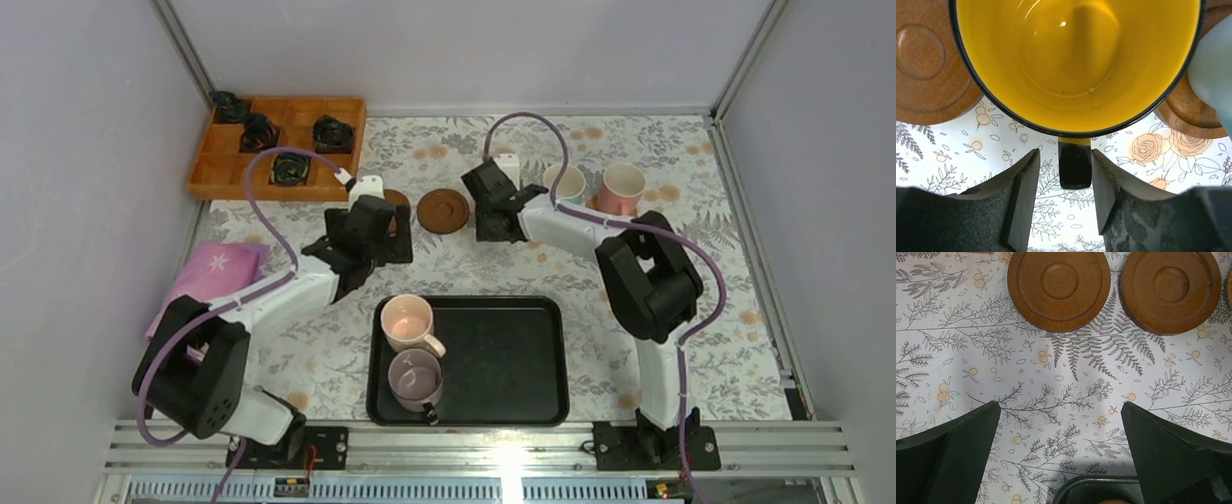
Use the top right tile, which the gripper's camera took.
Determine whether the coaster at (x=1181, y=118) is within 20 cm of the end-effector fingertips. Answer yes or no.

Yes.

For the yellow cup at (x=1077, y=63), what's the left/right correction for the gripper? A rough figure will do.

Right by 1 cm.

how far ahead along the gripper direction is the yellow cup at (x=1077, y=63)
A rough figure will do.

6 cm.

